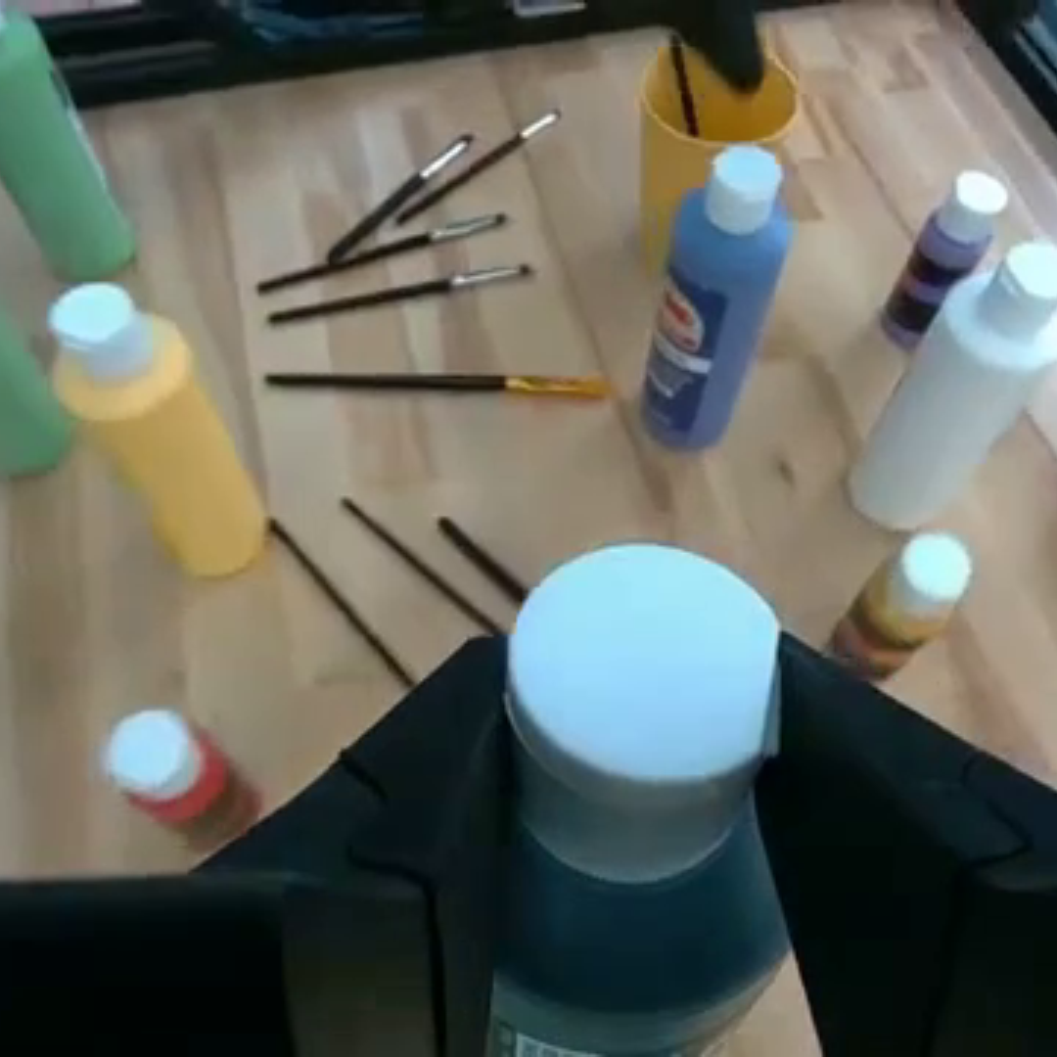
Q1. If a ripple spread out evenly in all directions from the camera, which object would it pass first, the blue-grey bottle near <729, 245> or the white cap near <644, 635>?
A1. the white cap

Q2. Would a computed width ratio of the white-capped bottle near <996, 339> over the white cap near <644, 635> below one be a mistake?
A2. yes

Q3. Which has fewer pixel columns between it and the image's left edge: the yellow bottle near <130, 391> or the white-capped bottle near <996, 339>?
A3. the yellow bottle

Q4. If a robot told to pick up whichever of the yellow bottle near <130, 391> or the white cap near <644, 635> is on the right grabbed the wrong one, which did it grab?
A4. the yellow bottle

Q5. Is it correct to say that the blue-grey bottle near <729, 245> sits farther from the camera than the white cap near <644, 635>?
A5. yes

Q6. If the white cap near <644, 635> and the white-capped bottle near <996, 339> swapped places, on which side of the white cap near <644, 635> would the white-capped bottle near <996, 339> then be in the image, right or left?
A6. left

